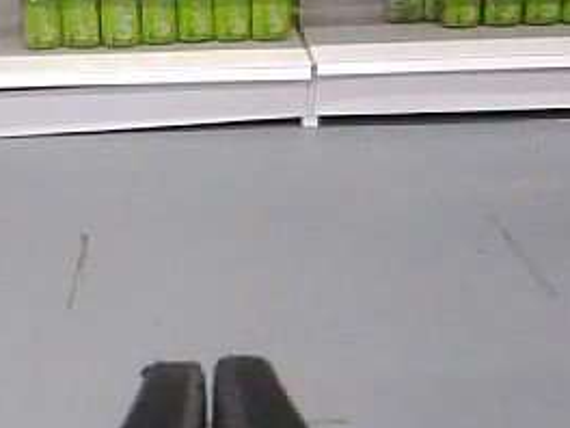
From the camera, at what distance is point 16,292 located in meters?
1.965

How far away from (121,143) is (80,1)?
1.269ft

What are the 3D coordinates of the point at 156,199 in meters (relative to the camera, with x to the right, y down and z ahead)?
(-0.282, -0.030, 2.320)

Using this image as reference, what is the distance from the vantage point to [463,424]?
65.03 inches

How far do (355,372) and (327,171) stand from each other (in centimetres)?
77.5

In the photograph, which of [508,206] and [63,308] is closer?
[63,308]

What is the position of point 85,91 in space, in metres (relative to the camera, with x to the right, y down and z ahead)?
(-0.491, -0.299, 2.582)

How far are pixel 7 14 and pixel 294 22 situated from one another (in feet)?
2.555

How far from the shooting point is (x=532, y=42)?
109.30 inches

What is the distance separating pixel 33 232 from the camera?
2.181 metres

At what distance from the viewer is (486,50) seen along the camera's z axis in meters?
2.727

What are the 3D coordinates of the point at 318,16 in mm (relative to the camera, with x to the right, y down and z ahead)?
(90, -541, 2916)

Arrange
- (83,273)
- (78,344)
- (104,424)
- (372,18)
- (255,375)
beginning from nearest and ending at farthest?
(255,375), (104,424), (78,344), (83,273), (372,18)

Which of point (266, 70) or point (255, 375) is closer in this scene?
point (255, 375)

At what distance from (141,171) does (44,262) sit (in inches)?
17.58

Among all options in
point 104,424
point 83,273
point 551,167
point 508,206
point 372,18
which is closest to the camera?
point 104,424

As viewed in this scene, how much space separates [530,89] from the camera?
2718mm

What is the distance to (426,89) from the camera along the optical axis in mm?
2684

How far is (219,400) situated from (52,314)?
184.8 cm

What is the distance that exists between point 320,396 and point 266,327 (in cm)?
21.7

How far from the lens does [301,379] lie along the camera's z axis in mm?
1742

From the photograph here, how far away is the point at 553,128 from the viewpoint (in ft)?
8.856

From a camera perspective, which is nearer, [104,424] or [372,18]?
[104,424]
